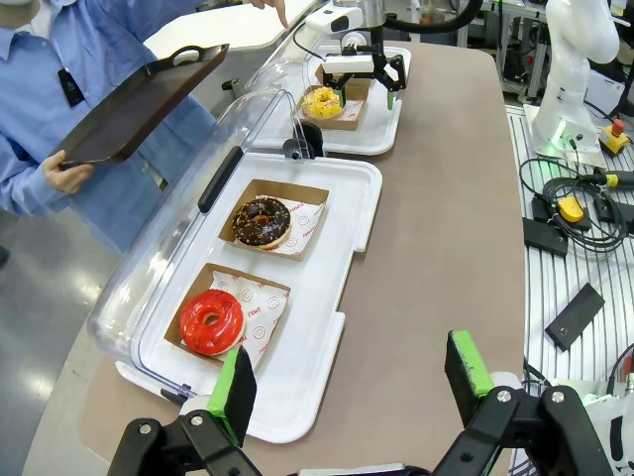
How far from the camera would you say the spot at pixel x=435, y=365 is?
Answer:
16.4 in
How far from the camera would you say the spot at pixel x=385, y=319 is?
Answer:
18.3 in
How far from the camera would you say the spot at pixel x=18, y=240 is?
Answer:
78.1 in
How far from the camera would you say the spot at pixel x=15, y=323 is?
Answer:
62.1 in
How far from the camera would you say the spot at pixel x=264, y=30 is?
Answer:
45.6 in
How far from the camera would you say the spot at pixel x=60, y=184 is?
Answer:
19.0 in
